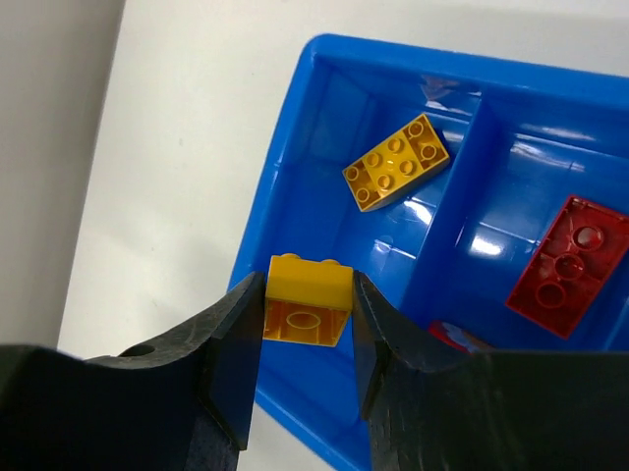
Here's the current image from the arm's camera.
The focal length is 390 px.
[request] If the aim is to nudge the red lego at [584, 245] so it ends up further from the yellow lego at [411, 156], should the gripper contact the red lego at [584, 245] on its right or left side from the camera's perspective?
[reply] left
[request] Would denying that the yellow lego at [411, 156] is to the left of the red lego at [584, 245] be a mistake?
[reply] yes
